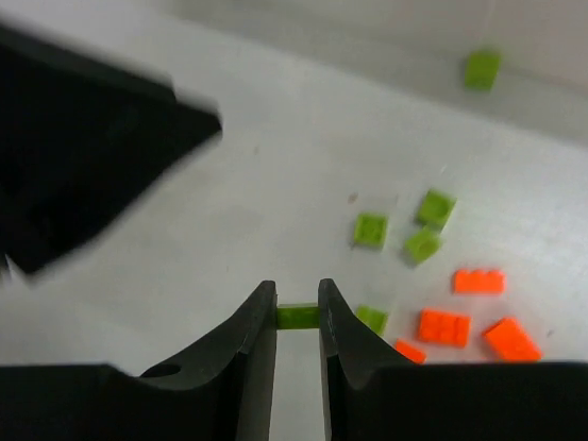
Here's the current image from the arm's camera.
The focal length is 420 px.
camera range to the lime-green brick located at (298, 315): 0.14 m.
point (184, 197) vs point (426, 259) closest: Point (426, 259).
camera distance point (136, 271) minus point (251, 375): 0.20 m.
viewer distance to point (307, 230): 0.25 m.
measured depth of point (578, 2): 0.16 m.
point (541, 61) depth value: 0.21 m.
3D distance between point (307, 230) and the lime-green brick located at (298, 315): 0.11 m.
